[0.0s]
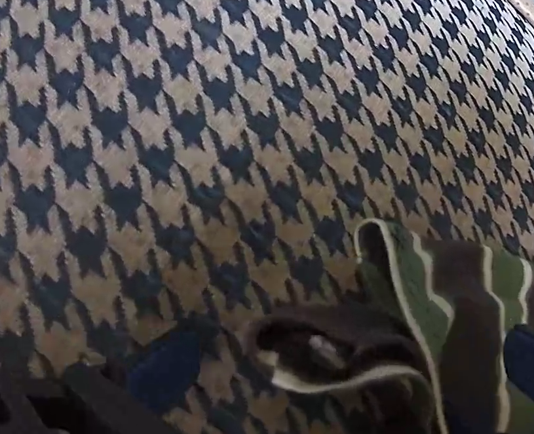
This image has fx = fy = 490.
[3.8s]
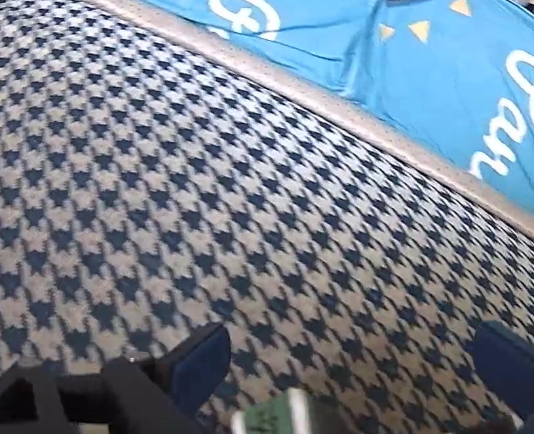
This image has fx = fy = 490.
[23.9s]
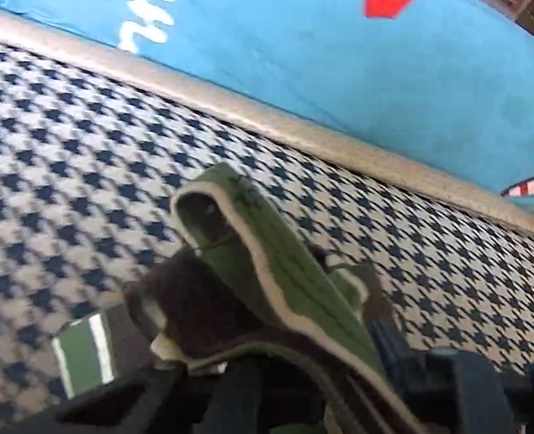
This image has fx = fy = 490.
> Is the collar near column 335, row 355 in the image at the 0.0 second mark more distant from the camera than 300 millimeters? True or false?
False
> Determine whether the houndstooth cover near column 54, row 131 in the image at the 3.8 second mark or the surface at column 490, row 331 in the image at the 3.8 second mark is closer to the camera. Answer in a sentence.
It's the surface at column 490, row 331 in the image at the 3.8 second mark.
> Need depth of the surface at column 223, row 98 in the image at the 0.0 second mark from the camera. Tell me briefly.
Roughly 203 millimeters from the viewpoint.
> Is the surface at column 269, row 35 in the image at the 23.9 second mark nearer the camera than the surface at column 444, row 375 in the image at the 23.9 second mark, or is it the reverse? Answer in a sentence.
That would be the surface at column 444, row 375 in the image at the 23.9 second mark.
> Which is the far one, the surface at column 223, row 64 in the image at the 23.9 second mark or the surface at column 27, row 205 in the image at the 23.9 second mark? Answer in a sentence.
The more distant is the surface at column 223, row 64 in the image at the 23.9 second mark.
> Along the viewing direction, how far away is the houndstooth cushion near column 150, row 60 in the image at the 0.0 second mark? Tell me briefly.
Somewhere near 194 millimeters.
